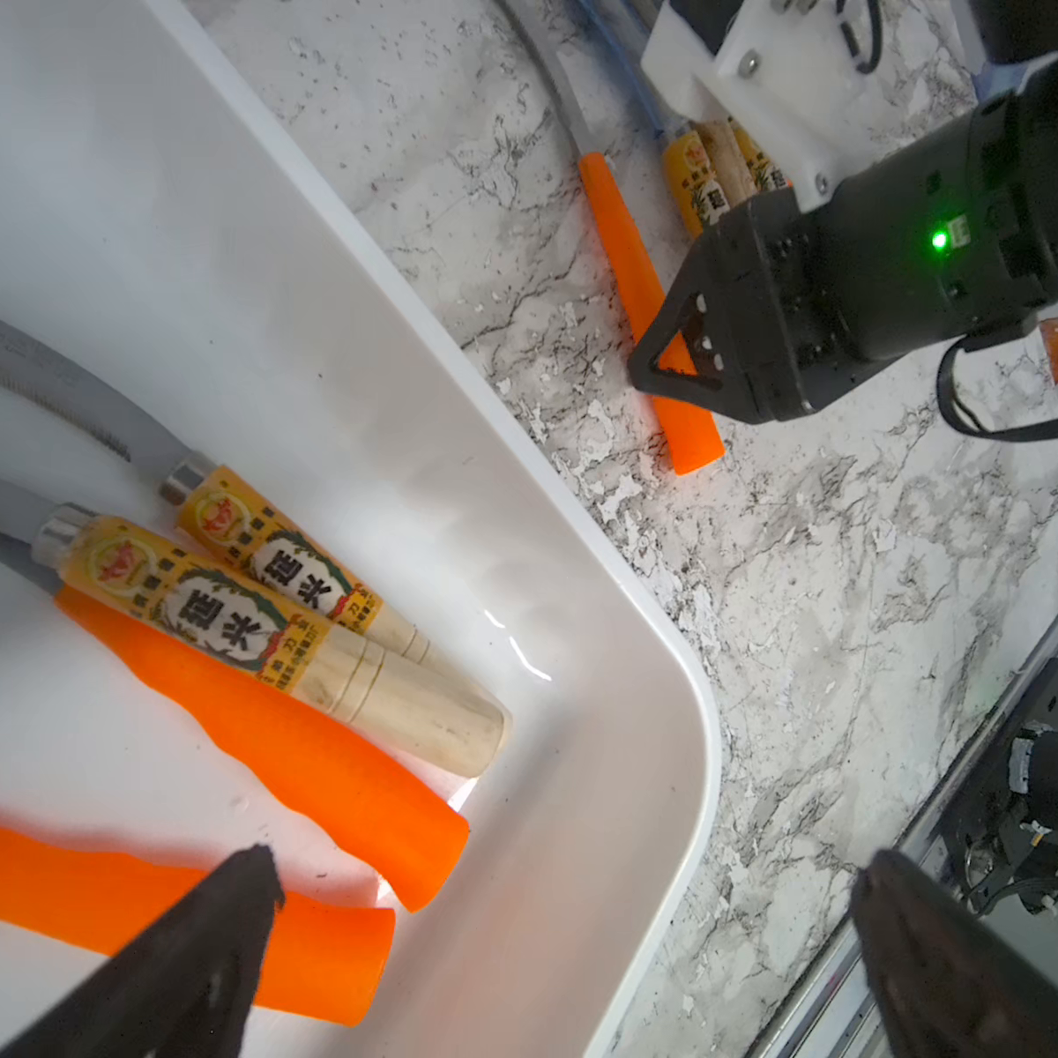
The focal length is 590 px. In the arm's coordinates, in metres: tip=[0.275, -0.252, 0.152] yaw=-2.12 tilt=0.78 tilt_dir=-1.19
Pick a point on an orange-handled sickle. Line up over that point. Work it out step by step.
Orange-handled sickle: at (85, 897)
Spot straight below the gripper: (385, 751)
Error right in the picture ≈ -0.074 m
Error up in the picture ≈ -0.032 m
Picture right, in the arm's axes = (cos(yaw), sin(yaw)) = (cos(-2.12), sin(-2.12)) = (-0.522, -0.853)
Picture up, in the arm's axes = (-sin(yaw), cos(yaw)) = (0.853, -0.522)
Move = error right × picture right + error up × picture up = -0.074 × (-0.522, -0.853) + (-0.032) × (0.853, -0.522) = (0.011, 0.080) m
New position = tip + move = (0.275, -0.252) + (0.011, 0.080) = (0.286, -0.172) m
Distance to move = √(0.011² + 0.080²) = 0.081 m
Lined up before moving (within 0.02 m)? 0.081 ≥ 0.02, so no
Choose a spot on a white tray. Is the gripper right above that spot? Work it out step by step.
White tray: at (45, 156)
Spot straight below the gripper: (385, 751)
Error right in the picture ≈ -0.100 m
Error up in the picture ≈ 0.169 m
Picture right, in the arm's axes = (cos(yaw), sin(yaw)) = (cos(-2.12), sin(-2.12)) = (-0.522, -0.853)
Picture up, in the arm's axes = (-sin(yaw), cos(yaw)) = (0.853, -0.522)
Move = error right × picture right + error up × picture up = -0.100 × (-0.522, -0.853) + 0.169 × (0.853, -0.522) = (0.196, -0.003) m
New position = tip + move = (0.275, -0.252) + (0.196, -0.003) = (0.471, -0.255) m
Distance to move = √(0.196² + (-0.003)²) = 0.196 m
Lined up (within 0.02 m)? 0.196 ≥ 0.02, so no
